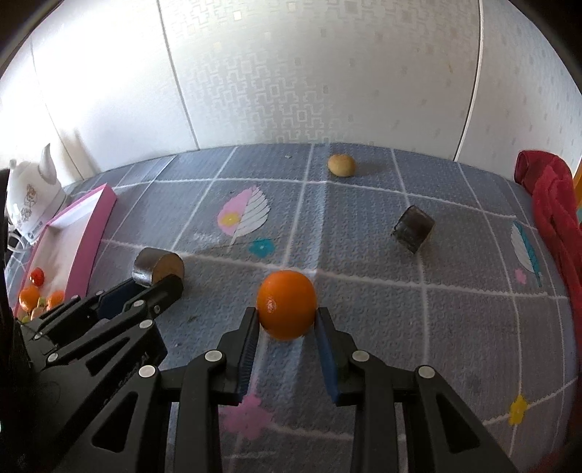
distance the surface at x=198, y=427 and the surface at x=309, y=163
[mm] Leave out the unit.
257
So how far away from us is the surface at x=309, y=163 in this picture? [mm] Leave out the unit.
244
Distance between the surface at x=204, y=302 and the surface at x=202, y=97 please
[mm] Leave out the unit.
273
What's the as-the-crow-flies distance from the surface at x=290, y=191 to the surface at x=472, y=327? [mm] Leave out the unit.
204
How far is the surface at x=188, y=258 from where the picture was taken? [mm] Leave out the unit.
179
